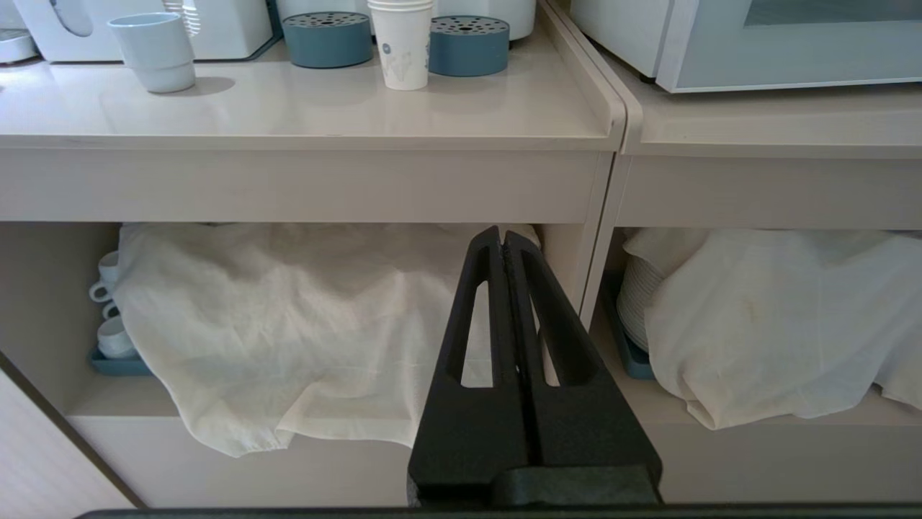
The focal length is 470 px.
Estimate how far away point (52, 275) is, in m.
0.752
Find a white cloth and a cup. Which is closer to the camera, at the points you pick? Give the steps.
White cloth: pixel (286, 314), depth ≈ 74.9 cm
Cup: pixel (152, 37), depth ≈ 51.5 cm
Depths: 51.5 < 74.9
Answer: cup
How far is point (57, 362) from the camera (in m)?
0.759
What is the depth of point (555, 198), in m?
0.504
